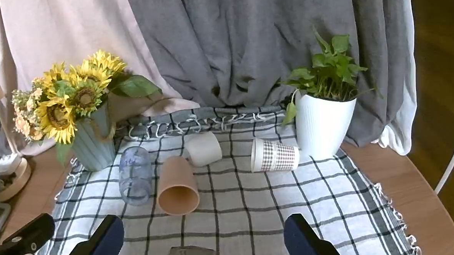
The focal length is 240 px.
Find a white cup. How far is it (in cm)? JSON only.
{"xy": [203, 147], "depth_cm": 49.3}
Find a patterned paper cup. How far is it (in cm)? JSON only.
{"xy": [269, 155], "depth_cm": 44.8}
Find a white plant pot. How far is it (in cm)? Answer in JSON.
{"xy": [322, 121], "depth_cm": 43.1}
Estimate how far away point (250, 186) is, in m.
0.461
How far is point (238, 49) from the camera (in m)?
0.524
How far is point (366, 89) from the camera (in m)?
0.455
